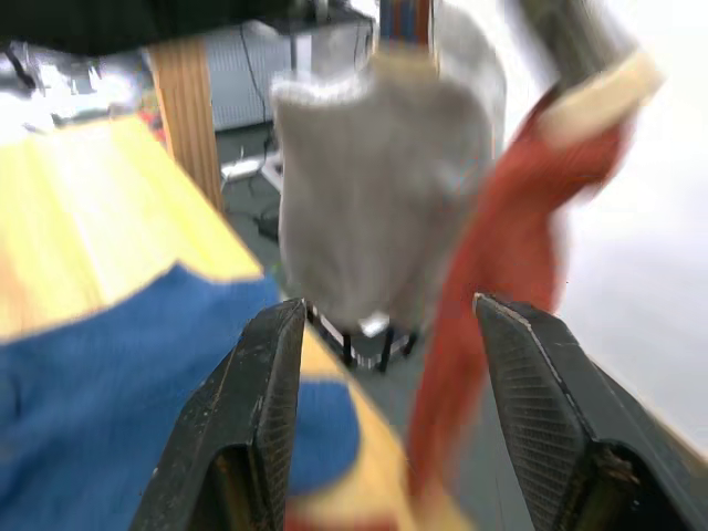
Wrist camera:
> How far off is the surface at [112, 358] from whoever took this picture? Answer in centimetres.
I'd say 23.9 cm.
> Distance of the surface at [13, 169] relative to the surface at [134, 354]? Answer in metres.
Roughly 0.252 m in a straight line.
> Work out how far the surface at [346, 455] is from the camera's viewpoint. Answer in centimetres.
Looks like 21.7 cm.
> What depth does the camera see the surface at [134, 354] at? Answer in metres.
0.243 m.
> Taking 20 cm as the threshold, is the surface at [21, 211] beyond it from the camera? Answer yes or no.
yes
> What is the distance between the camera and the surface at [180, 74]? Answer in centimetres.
Approximately 36.7 cm.
